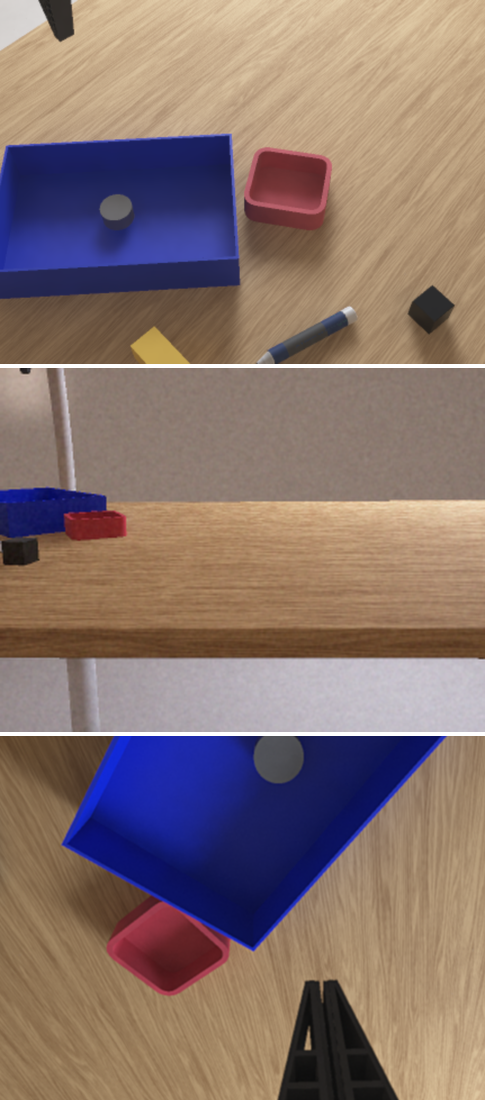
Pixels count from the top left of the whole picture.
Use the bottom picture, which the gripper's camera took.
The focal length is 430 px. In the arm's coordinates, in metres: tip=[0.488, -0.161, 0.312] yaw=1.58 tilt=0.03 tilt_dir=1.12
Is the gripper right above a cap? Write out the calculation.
Cap: pixel (278, 754)
Spot straight below the gripper: (281, 757)
Gap right in the image ≈ -0.003 m
Gap up in the image ≈ 0.002 m
Image right, in the arm's axes = (cos(yaw), sin(yaw)) = (cos(1.58), sin(1.58)) = (-0.009, 1.000)
Image up, in the arm's axes = (-sin(yaw), cos(yaw)) = (-1.000, -0.009)
Move = gap right · image right + gap up · image up = -0.003 · (-0.009, 1.000) + 0.002 · (-1.000, -0.009) = (-0.002, -0.003) m
New position = tip + move = (0.488, -0.161) + (-0.002, -0.003) = (0.486, -0.164) m
Distance to move = √((-0.002)² + (-0.003)²) = 0.004 m
Lined up (within 0.02 m)? 0.004 < 0.02, so yes
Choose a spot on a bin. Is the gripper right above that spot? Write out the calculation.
Bin: pixel (236, 822)
Spot straight below the gripper: (281, 757)
Gap right in the image ≈ -0.046 m
Gap up in the image ≈ -0.064 m
Image right, in the arm's axes = (cos(yaw), sin(yaw)) = (cos(1.58), sin(1.58)) = (-0.009, 1.000)
Image up, in the arm's axes = (-sin(yaw), cos(yaw)) = (-1.000, -0.009)
Move = gap right · image right + gap up · image up = -0.046 · (-0.009, 1.000) + (-0.064) · (-1.000, -0.009) = (0.064, -0.045) m
New position = tip + move = (0.488, -0.161) + (0.064, -0.045) = (0.552, -0.206) m
Distance to move = √(0.064² + (-0.045)²) = 0.078 m
Lined up (within 0.02 m)? 0.078 ≥ 0.02, so no
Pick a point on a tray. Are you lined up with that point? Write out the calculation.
Tray: pixel (166, 946)
Spot straight below the gripper: (281, 757)
Gap right in the image ≈ -0.140 m
Gap up in the image ≈ -0.211 m
Image right, in the arm's axes = (cos(yaw), sin(yaw)) = (cos(1.58), sin(1.58)) = (-0.009, 1.000)
Image up, in the arm's axes = (-sin(yaw), cos(yaw)) = (-1.000, -0.009)
Move = gap right · image right + gap up · image up = -0.140 · (-0.009, 1.000) + (-0.211) · (-1.000, -0.009) = (0.212, -0.138) m
New position = tip + move = (0.488, -0.161) + (0.212, -0.138) = (0.700, -0.299) m
Distance to move = √(0.212² + (-0.138)²) = 0.253 m
Lined up (within 0.02 m)? 0.253 ≥ 0.02, so no
